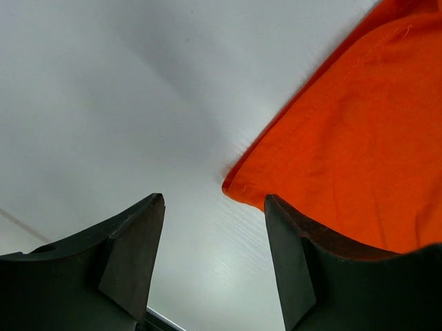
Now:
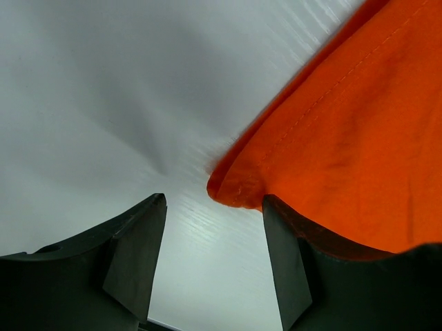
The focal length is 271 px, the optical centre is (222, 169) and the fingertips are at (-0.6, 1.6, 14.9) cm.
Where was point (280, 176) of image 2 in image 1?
[274, 180]
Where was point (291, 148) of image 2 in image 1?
[281, 159]
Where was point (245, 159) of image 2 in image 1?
[249, 165]
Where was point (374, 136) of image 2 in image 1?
[340, 152]
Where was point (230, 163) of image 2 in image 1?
[238, 167]
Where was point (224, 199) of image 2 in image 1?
[233, 194]
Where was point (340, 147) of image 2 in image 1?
[317, 160]
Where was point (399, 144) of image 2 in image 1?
[359, 159]
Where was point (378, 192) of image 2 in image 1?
[350, 198]
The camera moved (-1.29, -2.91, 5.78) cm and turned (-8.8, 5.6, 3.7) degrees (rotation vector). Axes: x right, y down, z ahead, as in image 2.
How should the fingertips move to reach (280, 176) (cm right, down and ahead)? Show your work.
Same point in image 1: (274, 180)
Lens distortion: small
With the camera's turn undone = (274, 180) rotated by (8.8, -5.6, -3.7) degrees = (246, 136)
Parallax in y = 136 - 176 = -40 px
Pixels from centre = 136 - 169 = -33 px
Depth = (focal length × move down - pixels from centre × move ahead) / parallax = (271 × (-2.91) - (-33) × 5.78) / (-40) = (-788.61 - (-190.74)) / (-40) = -597.87 / (-40) = 14.9 cm
Right of the camera = (x - centre x) × depth / focal length = (280 - 222) × 14.9 / 271 = 3.2 cm
Down from the camera = (y - centre y) × depth / focal length = (176 - 169) × 14.9 / 271 = 0.4 cm
Offset = (right, down, depth) - fingertips = (3.2, 0.4, 14.9) - (-0.6, 1.6, 14.9) = (3.8, -1.2, 0.0) cm
If I closed now, would that point be between the fingertips? maybe
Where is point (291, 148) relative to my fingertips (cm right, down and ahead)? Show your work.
Same point in image 1: (281, 159)
Lens distortion: small
With the camera's turn undone = (281, 159) rotated by (8.8, -5.6, -3.7) degrees = (252, 114)
Parallax in x = 252 - 291 = -39 px
Pixels from centre = 252 - 222 = 30 px
Depth = (focal length × move right - pixels from centre × move ahead) / parallax = (271 × (-1.29) - 30 × 5.78) / (-39) = (-349.59 - 173.4) / (-39) = -522.99 / (-39) = 13.4 cm
Right of the camera = (x - centre x) × depth / focal length = (291 - 222) × 13.4 / 271 = 3.4 cm
Down from the camera = (y - centre y) × depth / focal length = (148 - 169) × 13.4 / 271 = -1.0 cm
Offset = (right, down, depth) - fingertips = (3.4, -1.0, 13.4) - (-0.6, 1.6, 14.9) = (4.0, -2.6, -1.5) cm
If I closed now, would that point be between the fingertips? no
